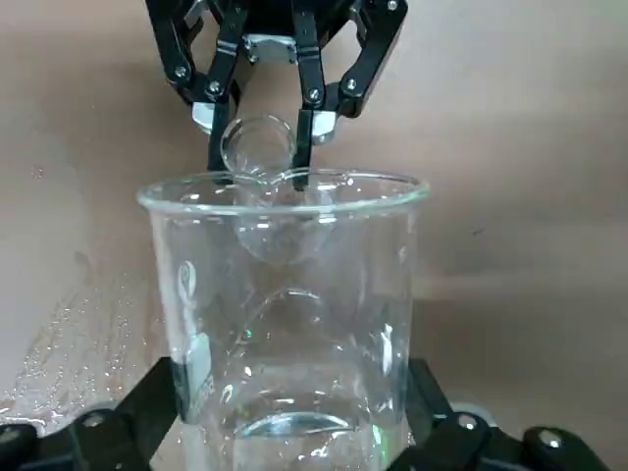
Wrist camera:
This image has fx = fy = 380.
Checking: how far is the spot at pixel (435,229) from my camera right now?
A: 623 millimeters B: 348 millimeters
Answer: B
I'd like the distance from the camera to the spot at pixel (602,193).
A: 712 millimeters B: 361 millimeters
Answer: B
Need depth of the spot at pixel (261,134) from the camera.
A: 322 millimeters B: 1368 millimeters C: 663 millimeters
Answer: A
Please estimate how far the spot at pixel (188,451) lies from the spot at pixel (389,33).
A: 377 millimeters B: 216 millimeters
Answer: B
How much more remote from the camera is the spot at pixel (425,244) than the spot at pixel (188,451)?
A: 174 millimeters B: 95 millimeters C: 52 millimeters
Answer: A
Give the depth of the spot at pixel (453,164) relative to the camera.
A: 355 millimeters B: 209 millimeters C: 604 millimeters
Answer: A
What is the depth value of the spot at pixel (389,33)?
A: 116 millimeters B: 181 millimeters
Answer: B
